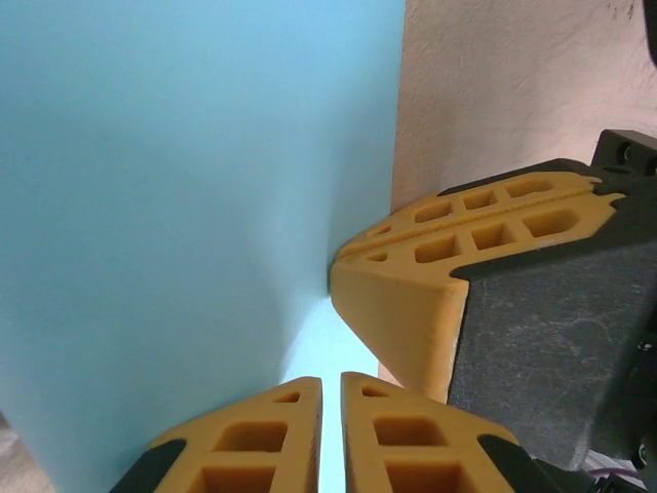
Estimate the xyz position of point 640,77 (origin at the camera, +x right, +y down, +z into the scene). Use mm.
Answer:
(169, -89, 212)

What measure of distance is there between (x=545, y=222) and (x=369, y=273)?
0.040m

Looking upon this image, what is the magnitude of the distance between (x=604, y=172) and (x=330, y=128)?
0.231 feet

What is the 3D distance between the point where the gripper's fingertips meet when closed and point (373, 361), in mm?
52

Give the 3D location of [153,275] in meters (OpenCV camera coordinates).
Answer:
(-0.027, 0.005, 0.064)

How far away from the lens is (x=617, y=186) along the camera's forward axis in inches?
3.46

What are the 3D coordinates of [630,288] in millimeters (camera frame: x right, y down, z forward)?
(54, 8, 70)

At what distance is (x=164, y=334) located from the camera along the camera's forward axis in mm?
67

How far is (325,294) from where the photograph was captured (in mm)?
110

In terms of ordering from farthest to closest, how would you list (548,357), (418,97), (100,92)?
(418,97)
(548,357)
(100,92)

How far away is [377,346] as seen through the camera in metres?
0.097

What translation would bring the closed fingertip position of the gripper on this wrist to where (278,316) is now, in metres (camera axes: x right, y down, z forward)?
(-0.012, -0.017, 0.002)

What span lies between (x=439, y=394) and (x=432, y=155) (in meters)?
0.067

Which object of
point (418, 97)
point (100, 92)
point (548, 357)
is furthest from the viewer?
point (418, 97)

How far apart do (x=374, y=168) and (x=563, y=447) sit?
7.8 cm

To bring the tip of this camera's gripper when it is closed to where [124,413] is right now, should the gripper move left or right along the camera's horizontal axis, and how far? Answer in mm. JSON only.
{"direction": "left", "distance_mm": 33}

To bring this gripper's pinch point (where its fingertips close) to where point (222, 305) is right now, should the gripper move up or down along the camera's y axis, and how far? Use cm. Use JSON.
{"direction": "up", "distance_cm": 2.2}

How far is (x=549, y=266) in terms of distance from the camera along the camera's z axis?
0.069 metres

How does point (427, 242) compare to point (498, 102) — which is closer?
point (427, 242)

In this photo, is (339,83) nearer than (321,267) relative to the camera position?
Yes

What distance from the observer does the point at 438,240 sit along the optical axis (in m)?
0.094

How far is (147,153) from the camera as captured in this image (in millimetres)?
58

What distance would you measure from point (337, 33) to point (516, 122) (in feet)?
0.305

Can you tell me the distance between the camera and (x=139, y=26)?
0.054 meters

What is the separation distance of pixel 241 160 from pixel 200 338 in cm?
3.4

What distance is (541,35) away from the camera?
131 millimetres

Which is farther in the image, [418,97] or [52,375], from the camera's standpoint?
[418,97]
